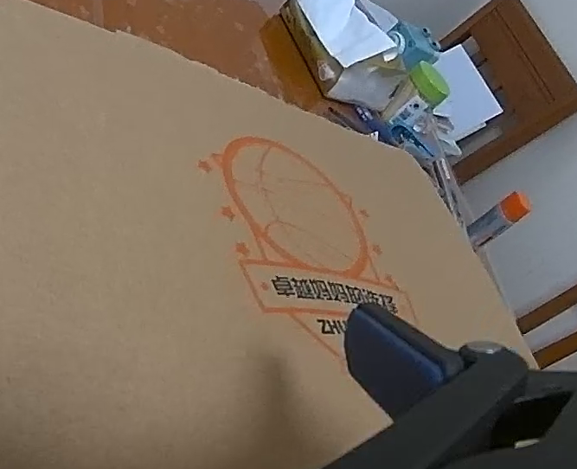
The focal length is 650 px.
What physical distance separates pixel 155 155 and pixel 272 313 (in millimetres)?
68

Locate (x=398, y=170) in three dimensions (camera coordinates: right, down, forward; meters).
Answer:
(0.064, -0.035, 0.366)

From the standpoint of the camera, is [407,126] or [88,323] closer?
[88,323]

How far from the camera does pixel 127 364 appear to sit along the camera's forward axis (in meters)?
0.160

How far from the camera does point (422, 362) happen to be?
115 mm

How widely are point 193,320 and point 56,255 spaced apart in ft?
0.145

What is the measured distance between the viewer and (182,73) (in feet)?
0.871

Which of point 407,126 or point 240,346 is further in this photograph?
point 407,126

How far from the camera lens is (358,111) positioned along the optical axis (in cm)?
68.3

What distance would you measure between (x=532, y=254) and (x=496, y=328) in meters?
1.081

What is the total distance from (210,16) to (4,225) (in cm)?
47.4

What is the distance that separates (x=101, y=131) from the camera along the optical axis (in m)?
0.206

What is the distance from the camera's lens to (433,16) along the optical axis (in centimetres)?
156.5

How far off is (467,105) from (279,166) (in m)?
1.245

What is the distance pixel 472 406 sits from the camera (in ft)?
0.289

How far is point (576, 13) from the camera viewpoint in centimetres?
132.3

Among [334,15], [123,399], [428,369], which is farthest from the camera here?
[334,15]

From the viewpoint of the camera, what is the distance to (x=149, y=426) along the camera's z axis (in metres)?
0.153

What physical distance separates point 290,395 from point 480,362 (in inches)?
3.95

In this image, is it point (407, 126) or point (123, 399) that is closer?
point (123, 399)

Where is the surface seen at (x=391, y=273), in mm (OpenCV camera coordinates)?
(45, 18, 281)

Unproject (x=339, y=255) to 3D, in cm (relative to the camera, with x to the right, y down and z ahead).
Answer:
(2.1, 0.9, 26.1)

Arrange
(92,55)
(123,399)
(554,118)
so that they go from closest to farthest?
(123,399), (92,55), (554,118)
